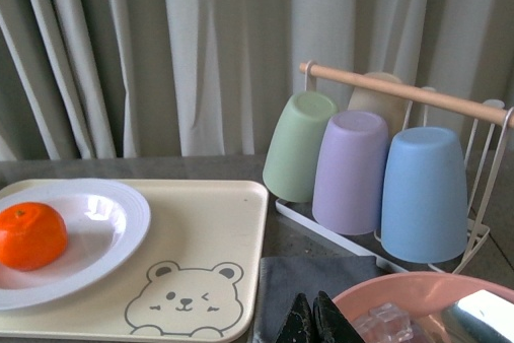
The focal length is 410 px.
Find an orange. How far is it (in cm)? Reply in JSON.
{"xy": [27, 233], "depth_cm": 40.6}
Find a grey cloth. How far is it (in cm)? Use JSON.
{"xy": [286, 277], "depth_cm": 40.3}
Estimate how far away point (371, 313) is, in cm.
28.3
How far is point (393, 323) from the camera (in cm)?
27.2
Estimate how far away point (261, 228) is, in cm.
47.5
